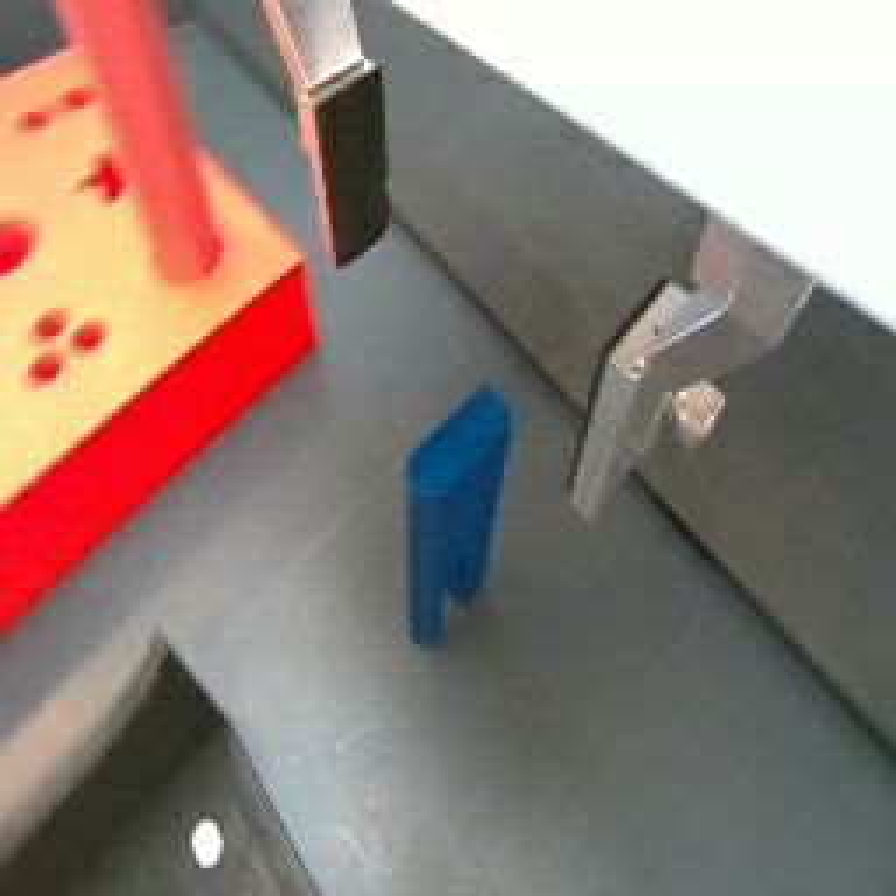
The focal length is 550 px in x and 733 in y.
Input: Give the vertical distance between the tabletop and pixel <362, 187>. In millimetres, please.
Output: Its height is 151 millimetres.
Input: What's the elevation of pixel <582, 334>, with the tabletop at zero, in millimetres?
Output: Its height is 27 millimetres.
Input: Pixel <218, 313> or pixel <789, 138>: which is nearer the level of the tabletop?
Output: Pixel <218, 313> is lower.
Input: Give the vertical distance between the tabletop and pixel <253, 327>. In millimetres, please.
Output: It's 37 millimetres up.
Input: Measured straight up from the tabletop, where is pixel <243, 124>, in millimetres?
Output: Its height is 0 millimetres.
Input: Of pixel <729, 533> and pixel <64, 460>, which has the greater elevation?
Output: It's pixel <64, 460>.
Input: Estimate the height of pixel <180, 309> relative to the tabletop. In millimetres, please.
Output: Its height is 49 millimetres.
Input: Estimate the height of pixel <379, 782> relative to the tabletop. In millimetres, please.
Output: Its height is 0 millimetres.
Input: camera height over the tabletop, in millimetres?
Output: The camera is at 241 millimetres.
